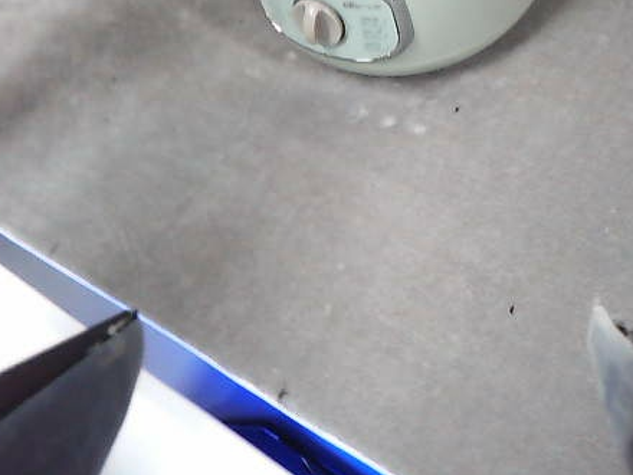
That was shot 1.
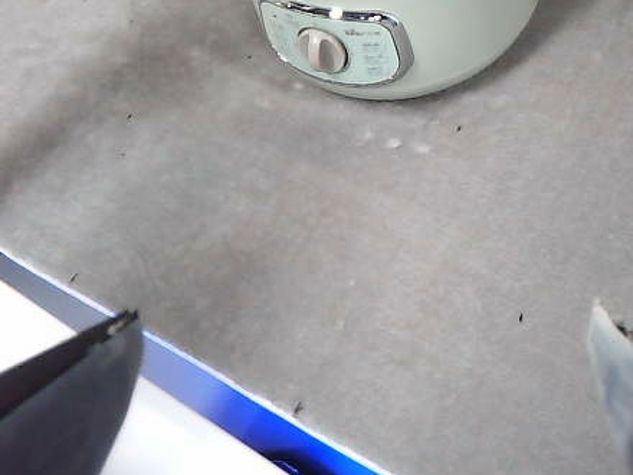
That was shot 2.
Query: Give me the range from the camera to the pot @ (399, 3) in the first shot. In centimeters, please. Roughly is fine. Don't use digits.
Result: forty-two centimetres
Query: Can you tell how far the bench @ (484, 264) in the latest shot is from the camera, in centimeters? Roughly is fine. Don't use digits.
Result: forty-six centimetres
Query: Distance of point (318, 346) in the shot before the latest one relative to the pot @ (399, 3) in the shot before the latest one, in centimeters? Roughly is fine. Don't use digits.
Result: twenty-three centimetres
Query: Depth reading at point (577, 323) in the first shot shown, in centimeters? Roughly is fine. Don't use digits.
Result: forty-one centimetres
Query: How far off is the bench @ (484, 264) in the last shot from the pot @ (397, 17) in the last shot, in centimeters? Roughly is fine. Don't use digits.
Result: eighteen centimetres
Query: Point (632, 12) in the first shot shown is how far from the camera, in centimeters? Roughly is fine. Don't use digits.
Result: forty-nine centimetres
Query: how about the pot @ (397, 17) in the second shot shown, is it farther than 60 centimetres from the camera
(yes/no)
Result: no
